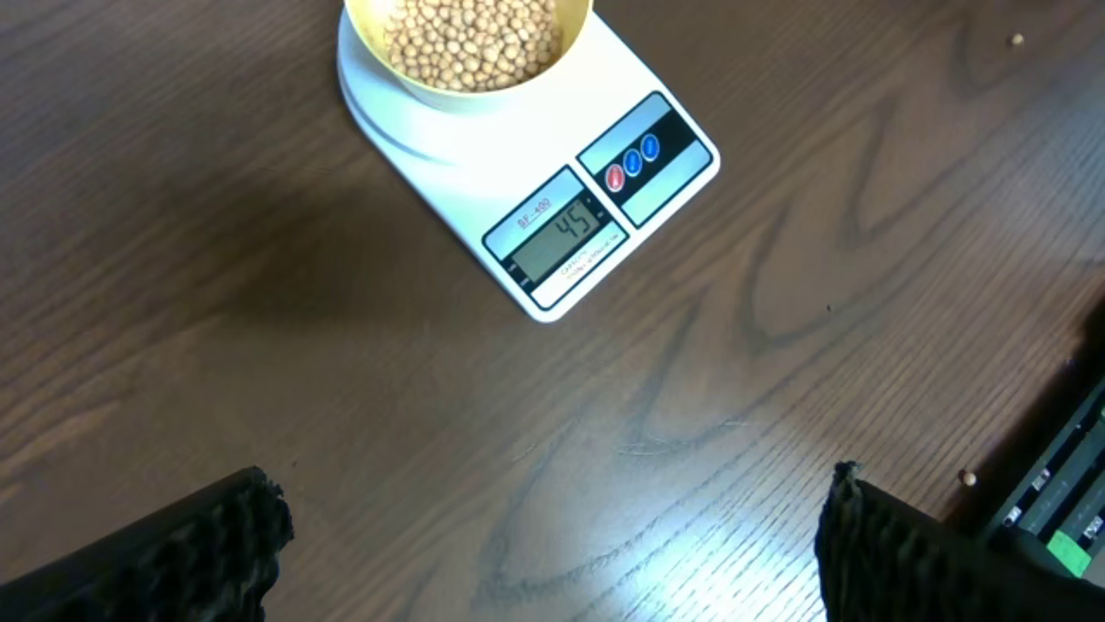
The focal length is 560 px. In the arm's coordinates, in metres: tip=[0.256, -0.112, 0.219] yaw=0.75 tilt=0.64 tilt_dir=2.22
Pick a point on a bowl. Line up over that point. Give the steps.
Bowl: pixel (442, 101)
Where the gripper would land: (521, 443)
Offset right in the image ~ -0.043 m
Offset up in the image ~ 0.165 m
Image right, in the arm's axes = (cos(yaw), sin(yaw)) = (cos(0.75), sin(0.75)) = (0.732, 0.682)
Image up, in the arm's axes = (-sin(yaw), cos(yaw)) = (-0.682, 0.732)
Move = offset right * image right + offset up * image up = -0.043 * (0.732, 0.682) + 0.165 * (-0.682, 0.732) = (-0.144, 0.091) m
Goal = tip + move = (0.256, -0.112) + (-0.144, 0.091) = (0.112, -0.021) m
Distance to move = sqrt((-0.144)**2 + 0.091**2) = 0.170 m
Lined up to begin with (within 0.02 m)? 0.170 >= 0.02, so no
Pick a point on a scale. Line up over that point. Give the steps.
Scale: pixel (555, 175)
Where the gripper would land: (521, 443)
Offset right in the image ~ 0.015 m
Offset up in the image ~ 0.150 m
Image right, in the arm's axes = (cos(yaw), sin(yaw)) = (cos(0.75), sin(0.75)) = (0.732, 0.682)
Image up, in the arm's axes = (-sin(yaw), cos(yaw)) = (-0.682, 0.732)
Move = offset right * image right + offset up * image up = 0.015 * (0.732, 0.682) + 0.150 * (-0.682, 0.732) = (-0.091, 0.120) m
Goal = tip + move = (0.256, -0.112) + (-0.091, 0.120) = (0.165, 0.008) m
Distance to move = sqrt((-0.091)**2 + 0.120**2) = 0.151 m
Lined up to begin with (within 0.02 m)? 0.151 >= 0.02, so no
